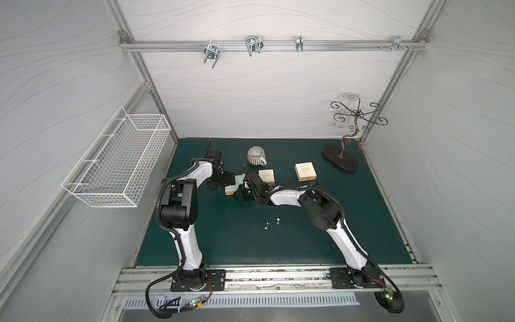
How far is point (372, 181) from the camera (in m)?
1.07
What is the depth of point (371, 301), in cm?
71.4
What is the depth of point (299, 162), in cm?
101.0
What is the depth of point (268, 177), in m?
1.00
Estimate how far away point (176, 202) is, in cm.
53.7
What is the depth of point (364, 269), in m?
0.64
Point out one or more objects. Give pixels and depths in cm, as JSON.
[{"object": "large cream jewelry box", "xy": [305, 171], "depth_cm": 104.8}, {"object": "aluminium front rail", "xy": [242, 280], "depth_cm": 76.0}, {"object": "grey ribbed ceramic cup", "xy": [258, 157], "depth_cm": 105.5}, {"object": "white slotted cable duct", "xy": [283, 300], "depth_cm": 71.4}, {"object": "black metal jewelry stand", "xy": [335, 154], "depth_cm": 113.6}]
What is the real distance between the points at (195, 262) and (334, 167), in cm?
83.7
